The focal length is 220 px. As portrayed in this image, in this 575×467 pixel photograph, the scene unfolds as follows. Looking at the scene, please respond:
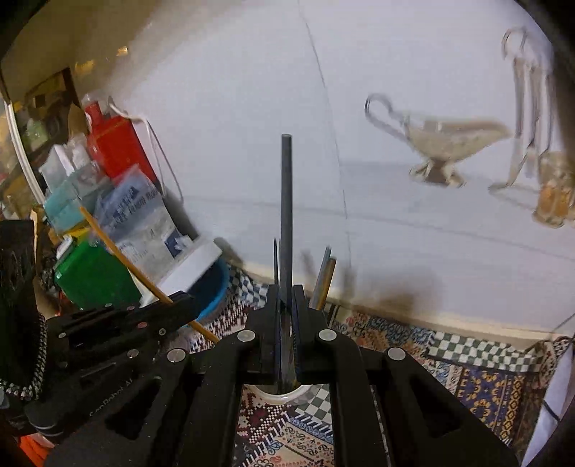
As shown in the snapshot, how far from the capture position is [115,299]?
0.37 meters

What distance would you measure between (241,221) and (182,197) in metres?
0.17

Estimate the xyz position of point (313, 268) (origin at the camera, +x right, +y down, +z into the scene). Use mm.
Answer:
(51, 51, 352)

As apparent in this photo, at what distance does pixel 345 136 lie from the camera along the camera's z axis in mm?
186

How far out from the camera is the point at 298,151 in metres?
0.23

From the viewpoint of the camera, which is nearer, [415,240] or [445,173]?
[445,173]

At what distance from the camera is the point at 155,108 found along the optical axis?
29.0cm

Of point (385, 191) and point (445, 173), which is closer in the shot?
point (445, 173)

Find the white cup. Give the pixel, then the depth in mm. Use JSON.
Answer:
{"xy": [284, 398], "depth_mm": 202}

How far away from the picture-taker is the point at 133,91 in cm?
28.5

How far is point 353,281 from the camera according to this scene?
1.050 ft

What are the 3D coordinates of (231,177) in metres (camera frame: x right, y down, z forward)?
(-0.074, -0.088, 0.314)

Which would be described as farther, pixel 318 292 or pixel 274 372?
pixel 318 292

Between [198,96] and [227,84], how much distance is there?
56 millimetres

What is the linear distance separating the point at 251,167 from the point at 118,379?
0.878 ft

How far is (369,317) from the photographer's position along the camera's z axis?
32.3 centimetres

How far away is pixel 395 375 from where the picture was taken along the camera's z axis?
55mm

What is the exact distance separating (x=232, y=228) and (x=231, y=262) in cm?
11.0
